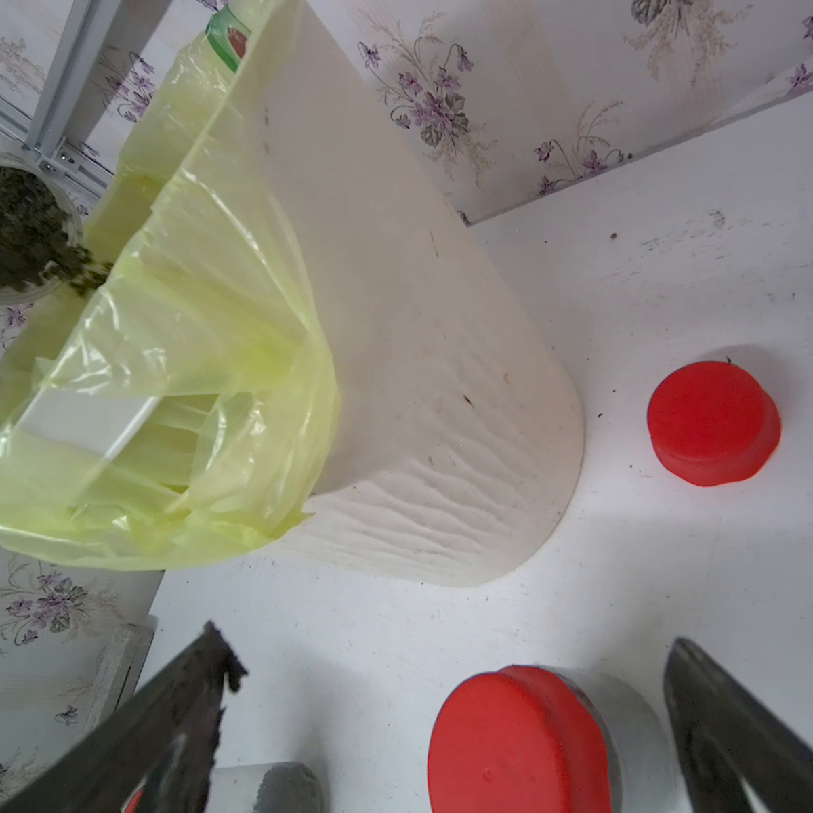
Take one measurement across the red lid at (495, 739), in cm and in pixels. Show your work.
Actual size ≈ 7.0 cm
Edge pixels: (431, 739), (603, 739)
Size in the image = 603 - 431 = 172 px
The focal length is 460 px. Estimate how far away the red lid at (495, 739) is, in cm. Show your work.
Distance from the camera = focal length · actual size / size in the image = 460 · 7.0 / 172 = 18.7 cm
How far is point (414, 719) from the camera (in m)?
0.35
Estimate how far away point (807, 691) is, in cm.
22.4
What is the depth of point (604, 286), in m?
0.40
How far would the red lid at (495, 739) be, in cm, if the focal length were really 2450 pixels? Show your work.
Distance from the camera = focal length · actual size / size in the image = 2450 · 7.0 / 172 = 99.7 cm
